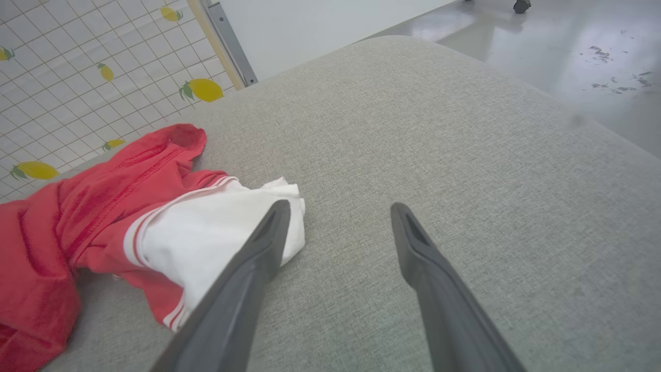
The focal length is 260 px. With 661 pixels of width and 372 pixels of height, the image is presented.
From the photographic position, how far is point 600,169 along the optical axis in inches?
6.61

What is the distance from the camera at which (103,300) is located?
181 millimetres

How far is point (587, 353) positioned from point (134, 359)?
0.247 meters

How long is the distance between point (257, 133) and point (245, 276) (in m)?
0.222

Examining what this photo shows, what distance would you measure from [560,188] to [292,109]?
0.249 meters

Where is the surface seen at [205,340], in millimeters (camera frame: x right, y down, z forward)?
(-28, 35, 56)

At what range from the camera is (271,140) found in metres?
0.258

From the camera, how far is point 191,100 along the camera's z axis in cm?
80.5

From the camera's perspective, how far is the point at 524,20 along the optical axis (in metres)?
1.033

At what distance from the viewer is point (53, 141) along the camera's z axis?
0.727m

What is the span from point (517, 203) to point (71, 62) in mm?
984

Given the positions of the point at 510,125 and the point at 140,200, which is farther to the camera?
the point at 510,125

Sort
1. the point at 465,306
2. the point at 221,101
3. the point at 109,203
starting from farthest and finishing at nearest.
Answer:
the point at 221,101, the point at 109,203, the point at 465,306

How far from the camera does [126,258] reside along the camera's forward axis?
14.5 cm

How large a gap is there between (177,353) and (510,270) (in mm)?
162

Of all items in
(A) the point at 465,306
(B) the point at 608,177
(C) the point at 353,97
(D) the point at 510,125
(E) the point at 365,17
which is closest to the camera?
(A) the point at 465,306

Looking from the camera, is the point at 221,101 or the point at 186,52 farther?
the point at 186,52

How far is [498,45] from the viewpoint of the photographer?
3.179 feet

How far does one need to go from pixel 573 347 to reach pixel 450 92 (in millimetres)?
222

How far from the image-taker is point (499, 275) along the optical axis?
14.3 cm

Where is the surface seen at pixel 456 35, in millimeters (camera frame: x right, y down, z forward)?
(537, -642, 1089)

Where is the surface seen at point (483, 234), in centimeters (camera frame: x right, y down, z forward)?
(9.4, 3.1, 15.9)

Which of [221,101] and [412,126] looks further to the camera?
[221,101]
